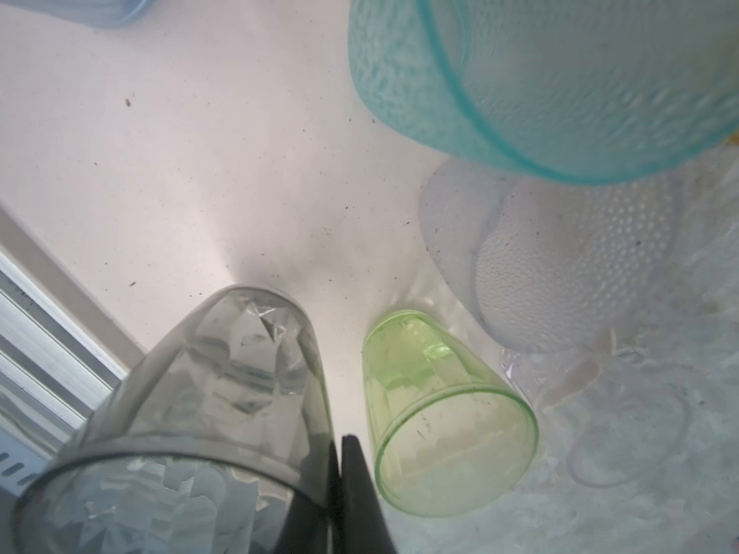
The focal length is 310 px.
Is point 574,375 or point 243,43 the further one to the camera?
point 574,375

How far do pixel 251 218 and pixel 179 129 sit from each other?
49 mm

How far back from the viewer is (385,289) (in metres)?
0.20

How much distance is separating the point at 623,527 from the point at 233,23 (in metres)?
0.55

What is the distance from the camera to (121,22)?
120 mm

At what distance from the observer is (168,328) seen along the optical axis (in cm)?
17.2

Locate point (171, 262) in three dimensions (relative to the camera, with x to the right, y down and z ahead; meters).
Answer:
(-0.108, -0.007, 0.158)

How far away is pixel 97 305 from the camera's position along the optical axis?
158mm

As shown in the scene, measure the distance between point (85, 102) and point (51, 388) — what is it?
6.39 inches

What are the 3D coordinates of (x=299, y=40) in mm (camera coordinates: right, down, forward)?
(-32, -99, 137)

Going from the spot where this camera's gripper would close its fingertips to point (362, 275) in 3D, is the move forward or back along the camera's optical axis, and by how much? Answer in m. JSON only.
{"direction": "forward", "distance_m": 0.093}

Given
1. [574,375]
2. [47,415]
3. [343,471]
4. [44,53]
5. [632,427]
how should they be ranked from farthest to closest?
1. [632,427]
2. [574,375]
3. [47,415]
4. [44,53]
5. [343,471]

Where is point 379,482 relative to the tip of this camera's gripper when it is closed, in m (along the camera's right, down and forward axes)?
(0.014, 0.040, 0.053)

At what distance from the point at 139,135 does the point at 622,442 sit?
432mm

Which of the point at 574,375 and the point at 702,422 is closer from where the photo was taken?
the point at 574,375

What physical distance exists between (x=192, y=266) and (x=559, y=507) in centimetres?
40.1

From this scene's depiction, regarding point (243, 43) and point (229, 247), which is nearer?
point (243, 43)

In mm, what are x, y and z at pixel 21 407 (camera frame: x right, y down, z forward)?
(-218, 77, 172)

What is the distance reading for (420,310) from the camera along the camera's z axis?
20.7cm

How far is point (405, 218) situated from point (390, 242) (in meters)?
0.01

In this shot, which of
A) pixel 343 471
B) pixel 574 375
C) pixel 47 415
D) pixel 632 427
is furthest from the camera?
pixel 632 427

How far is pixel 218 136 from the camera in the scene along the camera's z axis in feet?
0.47

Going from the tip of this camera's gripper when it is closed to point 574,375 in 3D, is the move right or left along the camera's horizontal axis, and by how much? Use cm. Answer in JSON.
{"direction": "right", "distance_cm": 17.0}

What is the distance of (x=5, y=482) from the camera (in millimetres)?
187

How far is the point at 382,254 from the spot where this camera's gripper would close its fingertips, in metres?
0.11

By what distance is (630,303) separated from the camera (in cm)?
24.7

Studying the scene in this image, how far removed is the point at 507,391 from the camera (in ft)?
0.45
